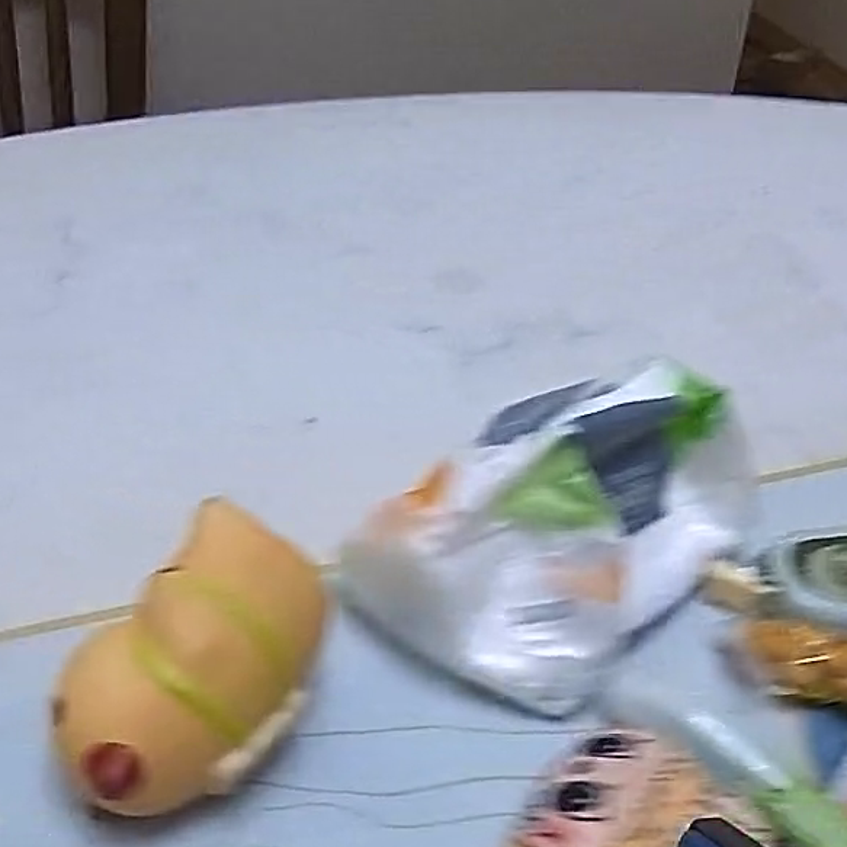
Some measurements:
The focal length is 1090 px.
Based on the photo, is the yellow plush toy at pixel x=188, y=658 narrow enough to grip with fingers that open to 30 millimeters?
no
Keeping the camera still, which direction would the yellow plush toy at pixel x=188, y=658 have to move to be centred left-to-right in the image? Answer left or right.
right
